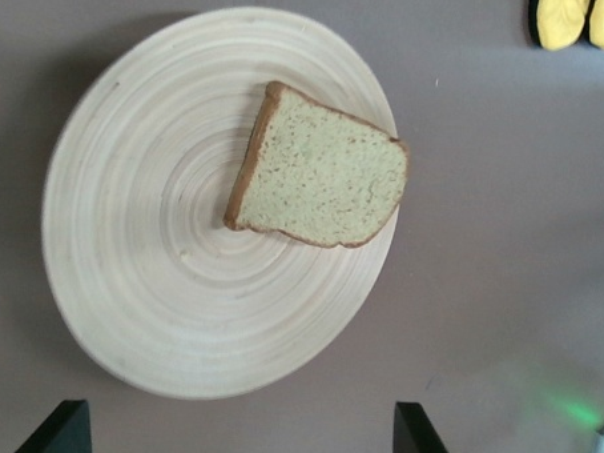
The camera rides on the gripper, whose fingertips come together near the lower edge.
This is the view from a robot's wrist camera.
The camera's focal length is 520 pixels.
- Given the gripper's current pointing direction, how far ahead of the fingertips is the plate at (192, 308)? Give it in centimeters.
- The plate at (192, 308) is 24.7 cm ahead.
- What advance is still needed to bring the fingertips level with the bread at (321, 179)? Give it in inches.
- The bread at (321, 179): 10.1 in.
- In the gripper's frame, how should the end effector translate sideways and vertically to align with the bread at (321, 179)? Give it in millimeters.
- It's 47 mm right and 87 mm up.
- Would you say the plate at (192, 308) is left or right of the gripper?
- Left.
